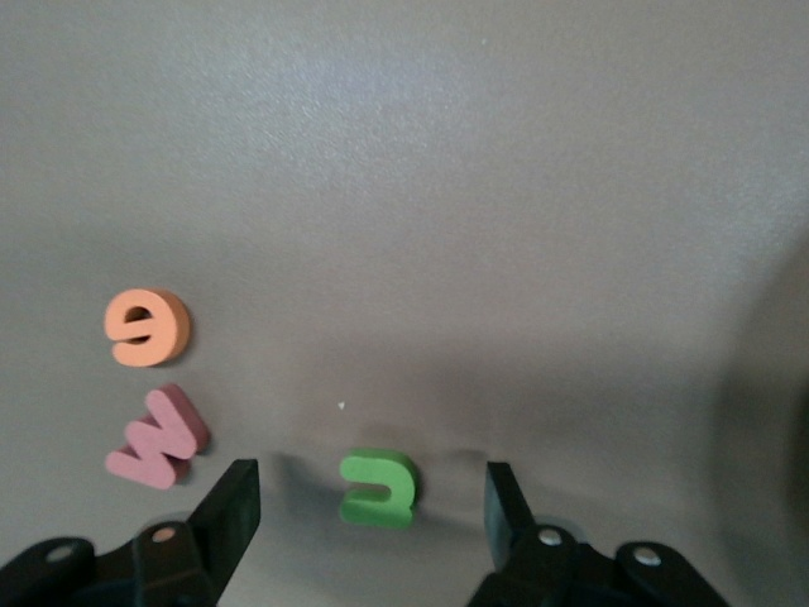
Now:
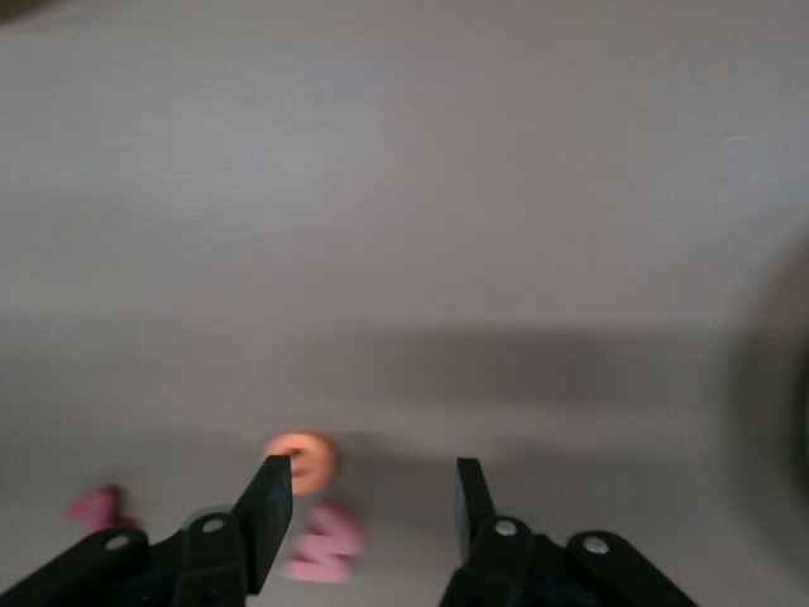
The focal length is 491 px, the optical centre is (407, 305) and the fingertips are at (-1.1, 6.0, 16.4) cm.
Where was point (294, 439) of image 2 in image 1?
[134, 296]
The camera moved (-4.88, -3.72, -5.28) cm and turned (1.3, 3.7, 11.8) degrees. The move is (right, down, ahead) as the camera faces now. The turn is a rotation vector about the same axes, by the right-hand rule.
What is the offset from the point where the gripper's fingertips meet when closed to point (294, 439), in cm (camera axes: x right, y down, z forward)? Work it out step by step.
Same point in image 1: (134, 296)
Lens distortion: small
Corrected for the turn = (134, 296) rotated by (-1.3, -3.7, -11.8) degrees = (96, 369)
Parallax in x = 96 − 294 = -198 px
Pixels from centre = 96 − 407 = -311 px
Depth = (focal length × move right − pixels from centre × move ahead) ÷ parallax = (491 × (-4.88) − (-311) × (-5.28)) ÷ (-198) = (-2396.08 − 1642.08) ÷ (-198) = -4038.16 ÷ (-198) = 20.4 cm
Right of the camera = (x − centre x) × depth ÷ focal length = (294 − 407) × 20.4 ÷ 491 = -4.7 cm
Down from the camera = (y − centre y) × depth ÷ focal length = (439 − 305) × 20.4 ÷ 491 = 5.6 cm
From the fingertips = (right, down, depth) − fingertips = (-4.7, 5.6, 20.4) − (-1.1, 6.0, 16.4) = (-3.6, -0.4, 4.0) cm
Between the fingers? no
